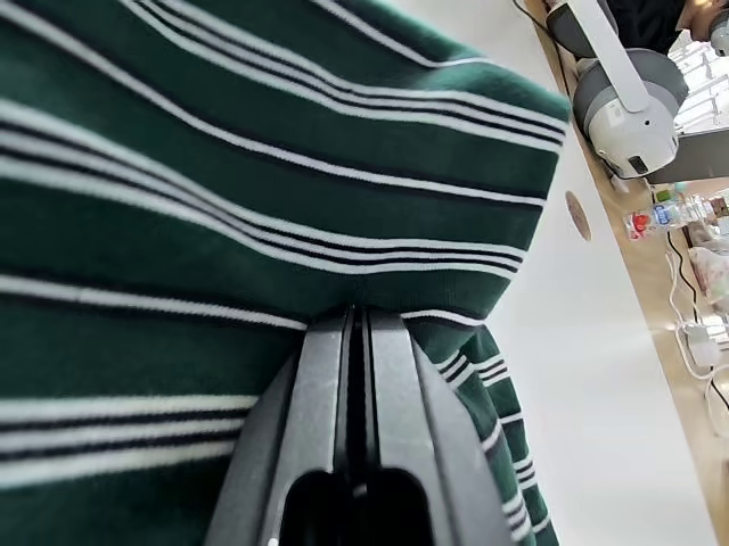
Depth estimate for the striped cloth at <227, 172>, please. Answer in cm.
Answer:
Estimated at 8.3cm.
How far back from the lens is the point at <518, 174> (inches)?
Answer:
Approximately 4.3in.
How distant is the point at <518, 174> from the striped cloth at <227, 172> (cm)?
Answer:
approx 8.7cm
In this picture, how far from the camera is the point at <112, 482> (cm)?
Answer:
Roughly 6.2cm from the viewpoint.
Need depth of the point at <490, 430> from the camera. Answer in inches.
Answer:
4.6in from the camera.
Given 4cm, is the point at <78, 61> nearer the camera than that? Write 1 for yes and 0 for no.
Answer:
0
